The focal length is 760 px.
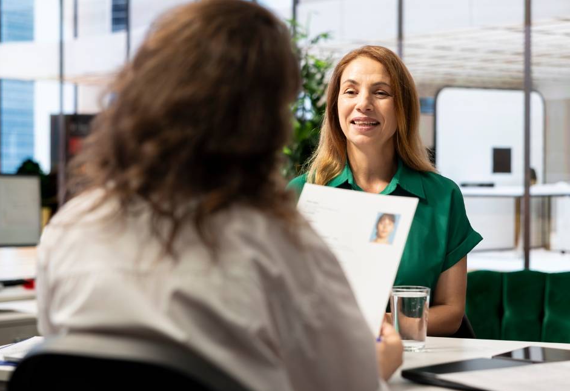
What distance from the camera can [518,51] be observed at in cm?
614

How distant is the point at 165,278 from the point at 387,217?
0.68m

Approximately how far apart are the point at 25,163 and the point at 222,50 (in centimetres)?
980

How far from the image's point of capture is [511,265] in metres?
6.31

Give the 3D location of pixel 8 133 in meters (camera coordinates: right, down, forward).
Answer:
(-4.09, -0.91, 11.24)

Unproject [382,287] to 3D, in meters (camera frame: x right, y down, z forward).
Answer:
(0.18, 0.17, 1.42)

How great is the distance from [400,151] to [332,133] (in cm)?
22

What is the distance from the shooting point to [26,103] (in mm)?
11112

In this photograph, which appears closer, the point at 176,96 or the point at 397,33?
the point at 176,96

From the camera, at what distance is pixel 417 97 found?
2.14 m

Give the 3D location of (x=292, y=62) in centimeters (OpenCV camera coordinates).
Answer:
(1, -17, 100)

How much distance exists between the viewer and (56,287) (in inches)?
36.7

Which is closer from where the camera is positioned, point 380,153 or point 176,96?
point 176,96

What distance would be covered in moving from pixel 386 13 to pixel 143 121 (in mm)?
6402

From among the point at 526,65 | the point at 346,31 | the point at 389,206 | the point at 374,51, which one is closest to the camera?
the point at 389,206

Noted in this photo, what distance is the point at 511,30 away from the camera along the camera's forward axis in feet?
20.2

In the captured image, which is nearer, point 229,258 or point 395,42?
point 229,258

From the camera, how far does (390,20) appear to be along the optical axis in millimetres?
7000

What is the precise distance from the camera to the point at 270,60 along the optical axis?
954mm

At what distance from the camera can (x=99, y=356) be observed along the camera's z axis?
0.80 metres

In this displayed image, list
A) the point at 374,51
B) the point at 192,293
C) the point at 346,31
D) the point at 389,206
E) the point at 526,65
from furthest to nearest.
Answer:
the point at 346,31 > the point at 526,65 > the point at 374,51 > the point at 389,206 > the point at 192,293

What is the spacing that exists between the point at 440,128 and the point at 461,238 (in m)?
4.68

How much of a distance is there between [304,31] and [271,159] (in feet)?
22.3
